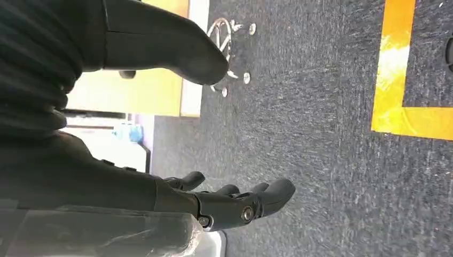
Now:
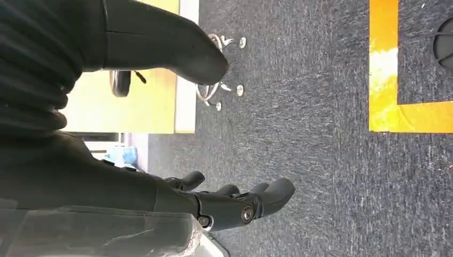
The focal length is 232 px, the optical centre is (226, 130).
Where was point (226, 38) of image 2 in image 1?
[236, 23]
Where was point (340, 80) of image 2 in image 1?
[347, 76]
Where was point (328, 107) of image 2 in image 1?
[333, 103]
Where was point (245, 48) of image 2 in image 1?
[255, 35]
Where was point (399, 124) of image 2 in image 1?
[401, 126]
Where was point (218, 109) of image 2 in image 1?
[223, 95]
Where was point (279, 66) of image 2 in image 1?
[287, 57]
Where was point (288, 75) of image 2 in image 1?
[295, 67]
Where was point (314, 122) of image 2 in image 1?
[317, 117]
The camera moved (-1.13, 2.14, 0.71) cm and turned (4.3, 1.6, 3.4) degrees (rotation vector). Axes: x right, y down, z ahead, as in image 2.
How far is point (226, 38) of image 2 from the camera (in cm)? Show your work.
Match in image 1: (236, 23)
Lens distortion: small
With the camera's turn undone = (236, 23) rotated by (-4.3, -1.6, -3.4) degrees = (224, 43)
Disparity in y = 43 − 38 = 5 px, too small to triangulate
Depth by eye ≈ 109.9 cm
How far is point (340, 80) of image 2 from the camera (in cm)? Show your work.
Match in image 1: (347, 76)
Lens distortion: small
With the camera's turn undone = (347, 76) rotated by (-4.3, -1.6, -3.4) degrees = (334, 88)
Disparity in y = 88 − 80 = 8 px, too small to triangulate
Depth by eye ≈ 61.8 cm
